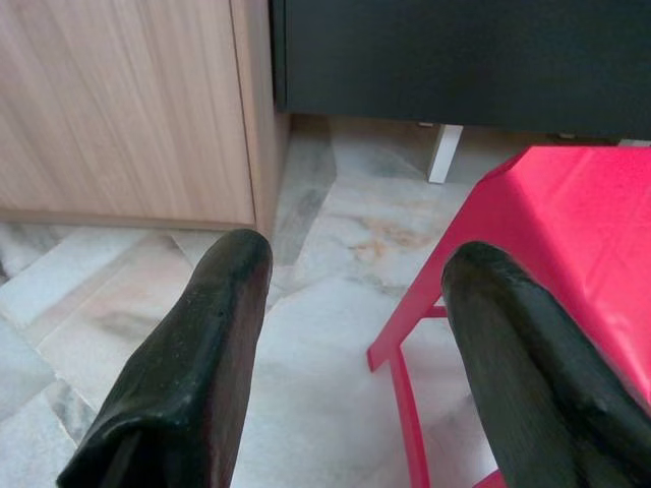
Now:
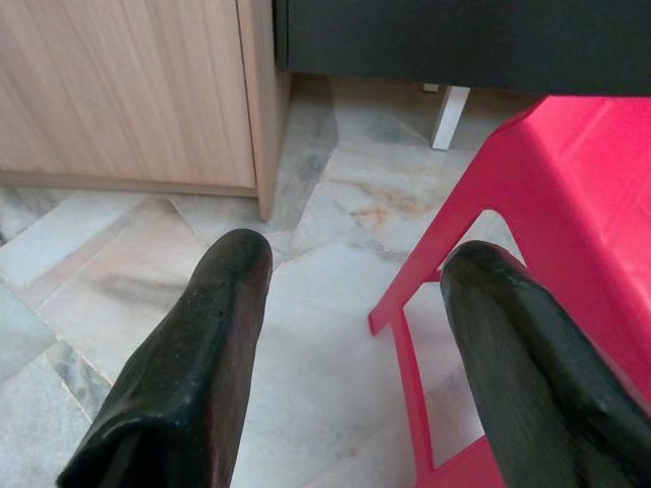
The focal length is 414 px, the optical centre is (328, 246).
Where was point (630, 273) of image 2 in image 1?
[612, 327]
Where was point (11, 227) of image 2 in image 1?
[15, 264]
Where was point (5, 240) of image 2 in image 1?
[8, 277]
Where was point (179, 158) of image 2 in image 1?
[180, 196]
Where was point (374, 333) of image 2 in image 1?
[373, 370]
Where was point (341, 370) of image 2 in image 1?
[339, 408]
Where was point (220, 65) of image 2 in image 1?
[220, 110]
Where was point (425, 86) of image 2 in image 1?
[421, 123]
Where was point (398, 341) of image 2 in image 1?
[395, 378]
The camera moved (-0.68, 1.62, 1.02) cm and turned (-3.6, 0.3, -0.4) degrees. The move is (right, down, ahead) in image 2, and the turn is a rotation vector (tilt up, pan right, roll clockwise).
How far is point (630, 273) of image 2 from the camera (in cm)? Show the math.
Same point in image 1: (612, 327)
Lens distortion: small
Without the rotation = (612, 327) rotated by (3.6, -0.3, 0.4) degrees = (605, 302)
Shift in y = 302 - 273 = 29 px
Pixels from centre = 302 - 246 = 56 px
Depth = (focal length * move down - pixels from centre * move ahead) / shift = (414 * 1.62 - 56 * 1.02) / 29 = (670.68 - 57.12) / 29 = 613.56 / 29 = 21.2 cm
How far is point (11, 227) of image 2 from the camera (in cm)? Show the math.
Same point in image 1: (15, 264)
Lens distortion: small
Without the rotation = (15, 264) rotated by (3.6, -0.3, 0.4) degrees = (12, 236)
Shift in y = 236 - 227 = 9 px, too small to triangulate
Depth by eye ~ 74.5 cm
